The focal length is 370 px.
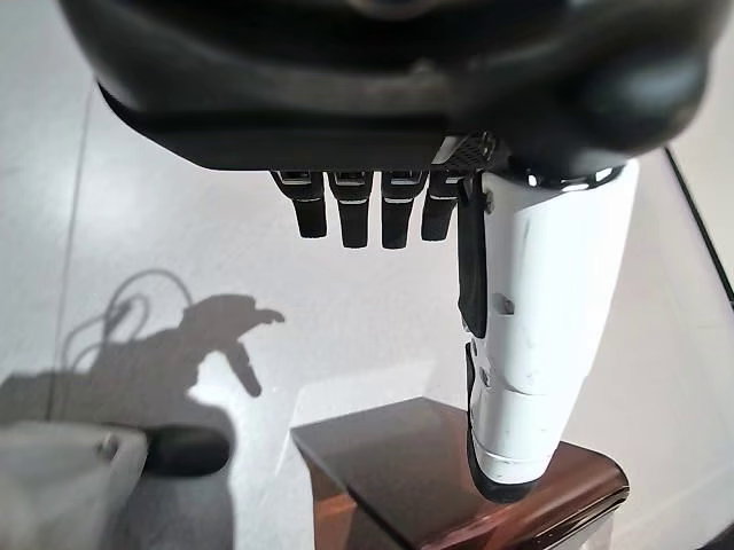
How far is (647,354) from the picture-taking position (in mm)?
1024

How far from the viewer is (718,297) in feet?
4.221

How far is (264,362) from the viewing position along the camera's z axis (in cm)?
58.9

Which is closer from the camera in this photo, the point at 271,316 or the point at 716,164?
the point at 271,316

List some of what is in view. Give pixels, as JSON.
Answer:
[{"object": "smooth white thumb cover", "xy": [539, 332]}]

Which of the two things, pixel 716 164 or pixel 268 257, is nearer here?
pixel 268 257

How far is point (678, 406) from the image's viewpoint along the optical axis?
102.6 cm

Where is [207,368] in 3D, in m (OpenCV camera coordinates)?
(-0.251, 0.146, 0.551)

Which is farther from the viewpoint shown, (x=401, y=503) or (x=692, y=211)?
(x=692, y=211)

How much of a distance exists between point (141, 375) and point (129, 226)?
0.721ft

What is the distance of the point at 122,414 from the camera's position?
0.493 m

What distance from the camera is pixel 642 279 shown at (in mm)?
1109

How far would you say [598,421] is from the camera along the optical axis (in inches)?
34.56

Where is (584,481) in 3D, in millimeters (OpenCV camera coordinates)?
(204, 208, 365)

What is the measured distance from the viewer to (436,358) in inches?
28.74

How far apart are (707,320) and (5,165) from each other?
5.812ft

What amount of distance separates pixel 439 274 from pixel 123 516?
63.0 cm

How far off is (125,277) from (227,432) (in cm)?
26.8
